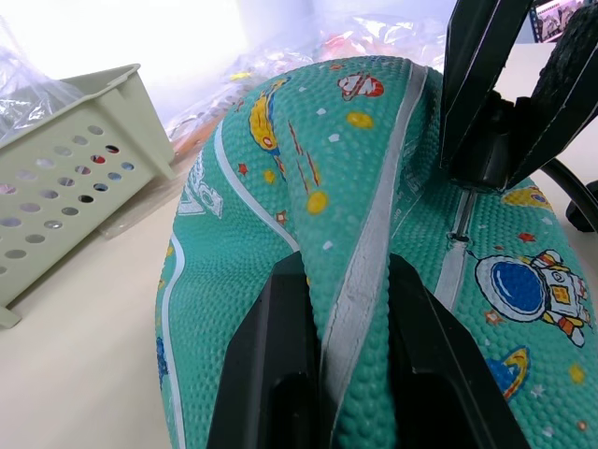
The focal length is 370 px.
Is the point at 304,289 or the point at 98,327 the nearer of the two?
the point at 304,289

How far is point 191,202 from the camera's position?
0.146 meters

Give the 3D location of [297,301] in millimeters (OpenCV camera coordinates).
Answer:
(0, 13, 65)

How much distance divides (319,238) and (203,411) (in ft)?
0.176

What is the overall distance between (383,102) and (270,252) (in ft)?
0.174

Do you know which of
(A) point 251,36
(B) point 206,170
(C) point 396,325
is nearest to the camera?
(C) point 396,325

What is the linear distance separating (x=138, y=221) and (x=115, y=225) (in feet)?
0.077

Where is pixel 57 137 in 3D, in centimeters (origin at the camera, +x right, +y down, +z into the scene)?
(-20.9, -7.6, 31.6)

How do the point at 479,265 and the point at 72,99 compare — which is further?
the point at 72,99

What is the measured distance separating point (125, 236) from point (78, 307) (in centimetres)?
8.7

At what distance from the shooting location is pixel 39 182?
12.18 inches

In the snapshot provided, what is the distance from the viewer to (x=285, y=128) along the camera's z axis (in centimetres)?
9.4

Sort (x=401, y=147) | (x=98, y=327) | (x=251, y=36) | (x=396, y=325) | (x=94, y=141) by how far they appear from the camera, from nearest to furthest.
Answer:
1. (x=396, y=325)
2. (x=401, y=147)
3. (x=98, y=327)
4. (x=94, y=141)
5. (x=251, y=36)

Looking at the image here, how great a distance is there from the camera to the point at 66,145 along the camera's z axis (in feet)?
1.061

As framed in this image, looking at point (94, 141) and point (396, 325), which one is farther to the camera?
point (94, 141)

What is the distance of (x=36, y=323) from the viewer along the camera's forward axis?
0.288 m

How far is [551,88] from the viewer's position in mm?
90

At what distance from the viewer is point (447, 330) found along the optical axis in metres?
0.060

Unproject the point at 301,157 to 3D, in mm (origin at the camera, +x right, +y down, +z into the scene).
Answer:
(1, -16, 85)

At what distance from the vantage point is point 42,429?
21.1 centimetres

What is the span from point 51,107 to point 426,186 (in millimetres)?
406

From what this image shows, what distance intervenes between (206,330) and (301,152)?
57mm

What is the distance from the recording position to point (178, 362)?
4.21 inches
